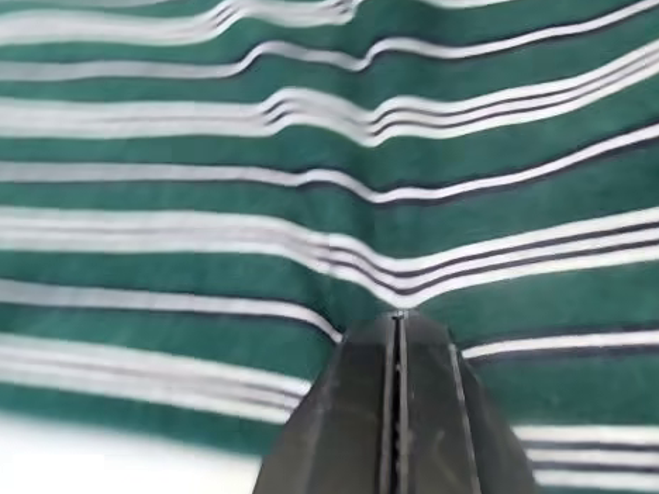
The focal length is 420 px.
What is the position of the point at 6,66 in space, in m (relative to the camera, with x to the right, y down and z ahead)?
(-0.120, -0.067, 0.180)

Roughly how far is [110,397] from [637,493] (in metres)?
0.121

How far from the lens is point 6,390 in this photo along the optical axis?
121 millimetres

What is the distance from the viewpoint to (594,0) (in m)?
0.111

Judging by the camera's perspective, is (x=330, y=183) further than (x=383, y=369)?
Yes

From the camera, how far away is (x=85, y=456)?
0.356 feet

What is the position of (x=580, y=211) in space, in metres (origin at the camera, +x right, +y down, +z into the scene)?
(0.057, -0.008, 0.092)

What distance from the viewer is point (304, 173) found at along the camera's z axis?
118 mm

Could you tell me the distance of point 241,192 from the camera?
0.121m

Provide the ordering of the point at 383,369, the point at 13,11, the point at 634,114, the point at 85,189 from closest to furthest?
the point at 383,369 → the point at 634,114 → the point at 85,189 → the point at 13,11

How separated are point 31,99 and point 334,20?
4.37 inches

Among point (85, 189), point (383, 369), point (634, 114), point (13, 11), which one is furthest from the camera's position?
point (13, 11)

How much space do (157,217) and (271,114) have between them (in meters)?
0.043

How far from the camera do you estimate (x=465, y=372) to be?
0.221 feet

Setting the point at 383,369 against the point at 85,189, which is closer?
the point at 383,369

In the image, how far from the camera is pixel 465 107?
114mm

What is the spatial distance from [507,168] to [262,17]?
0.094m

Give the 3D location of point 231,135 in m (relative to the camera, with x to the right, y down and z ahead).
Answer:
(-0.028, -0.032, 0.132)

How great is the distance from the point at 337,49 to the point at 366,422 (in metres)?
0.111

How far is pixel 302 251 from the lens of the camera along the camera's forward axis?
0.358 ft

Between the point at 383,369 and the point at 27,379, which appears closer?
the point at 383,369

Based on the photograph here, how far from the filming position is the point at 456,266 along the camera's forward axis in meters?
0.098

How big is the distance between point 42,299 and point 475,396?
11.9 centimetres
